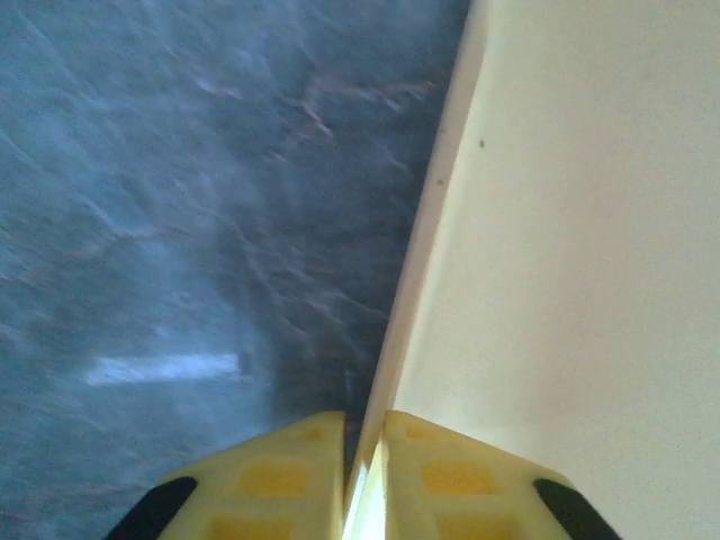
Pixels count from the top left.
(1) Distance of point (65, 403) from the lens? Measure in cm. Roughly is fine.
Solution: About 9 cm
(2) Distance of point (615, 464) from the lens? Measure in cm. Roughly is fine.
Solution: About 11 cm
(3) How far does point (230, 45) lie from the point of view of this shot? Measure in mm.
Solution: About 71 mm
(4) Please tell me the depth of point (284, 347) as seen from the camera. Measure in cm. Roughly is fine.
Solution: About 9 cm
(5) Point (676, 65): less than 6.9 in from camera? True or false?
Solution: True
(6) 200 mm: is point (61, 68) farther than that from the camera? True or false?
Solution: False
